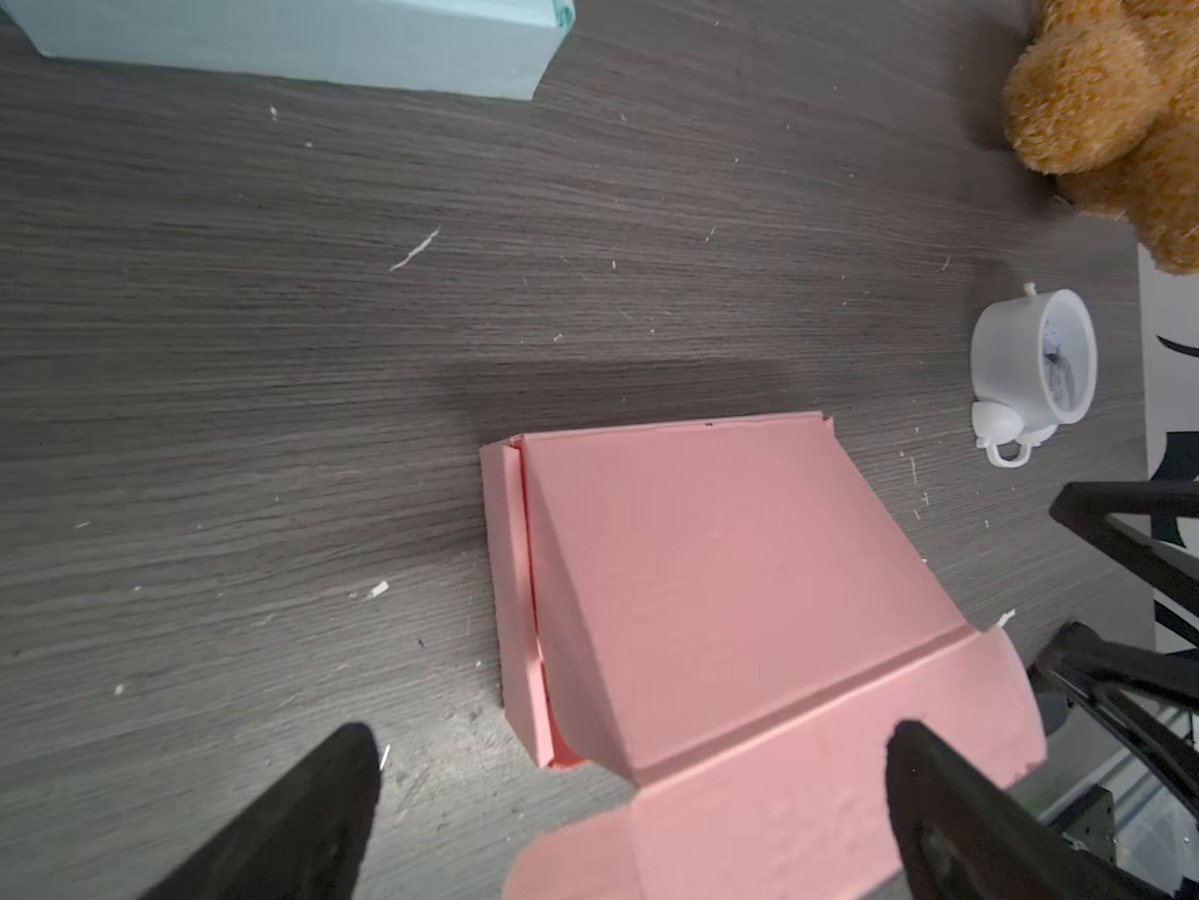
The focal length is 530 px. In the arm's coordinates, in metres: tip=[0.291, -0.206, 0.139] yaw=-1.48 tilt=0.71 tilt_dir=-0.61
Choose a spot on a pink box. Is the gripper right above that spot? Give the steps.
Pink box: pixel (729, 624)
Where the gripper would land: (460, 612)
Error right in the image ≈ 0.060 m
Error up in the image ≈ 0.007 m, ignoring height (the point only appears below the landing spot because of the viewpoint)
Image right, in the arm's axes = (cos(yaw), sin(yaw)) = (cos(-1.48), sin(-1.48)) = (0.091, -0.996)
Image up, in the arm's axes = (-sin(yaw), cos(yaw)) = (0.996, 0.091)
Move = error right × image right + error up × image up = 0.060 × (0.091, -0.996) + 0.007 × (0.996, 0.091) = (0.012, -0.059) m
Goal = tip + move = (0.291, -0.206) + (0.012, -0.059) = (0.303, -0.265) m
Distance to move = √(0.012² + (-0.059)²) = 0.060 m
Lined up (within 0.02 m)? 0.060 ≥ 0.02, so no
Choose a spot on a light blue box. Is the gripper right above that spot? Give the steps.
Light blue box: pixel (476, 47)
Where the gripper would land: (460, 612)
Error right in the image ≈ -0.004 m
Error up in the image ≈ 0.187 m
Image right, in the arm's axes = (cos(yaw), sin(yaw)) = (cos(-1.48), sin(-1.48)) = (0.091, -0.996)
Image up, in the arm's axes = (-sin(yaw), cos(yaw)) = (0.996, 0.091)
Move = error right × image right + error up × image up = -0.004 × (0.091, -0.996) + 0.187 × (0.996, 0.091) = (0.186, 0.021) m
Goal = tip + move = (0.291, -0.206) + (0.186, 0.021) = (0.477, -0.185) m
Distance to move = √(0.186² + 0.021²) = 0.187 m
Lined up (within 0.02 m)? 0.187 ≥ 0.02, so no
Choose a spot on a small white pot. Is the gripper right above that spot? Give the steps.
Small white pot: pixel (1035, 338)
Where the gripper would land: (460, 612)
Error right in the image ≈ 0.350 m
Error up in the image ≈ 0.132 m
Image right, in the arm's axes = (cos(yaw), sin(yaw)) = (cos(-1.48), sin(-1.48)) = (0.091, -0.996)
Image up, in the arm's axes = (-sin(yaw), cos(yaw)) = (0.996, 0.091)
Move = error right × image right + error up × image up = 0.350 × (0.091, -0.996) + 0.132 × (0.996, 0.091) = (0.163, -0.337) m
Goal = tip + move = (0.291, -0.206) + (0.163, -0.337) = (0.454, -0.543) m
Distance to move = √(0.163² + (-0.337)²) = 0.374 m
Lined up (within 0.02 m)? 0.374 ≥ 0.02, so no
